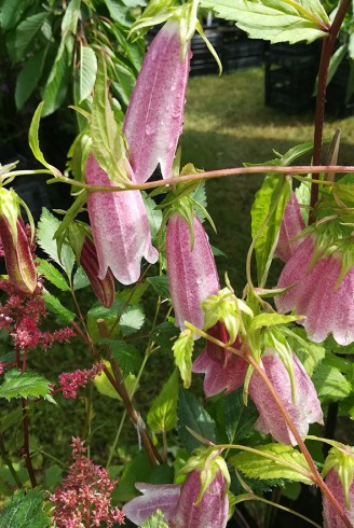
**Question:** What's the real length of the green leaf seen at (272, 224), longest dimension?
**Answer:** Taking its longest dimension, the green leaf seen at (272, 224) measures about 4.5 centimeters.

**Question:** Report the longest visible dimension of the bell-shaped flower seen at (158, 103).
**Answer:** Measured along its longest side, the bell-shaped flower seen at (158, 103) is about 6.3 centimeters.

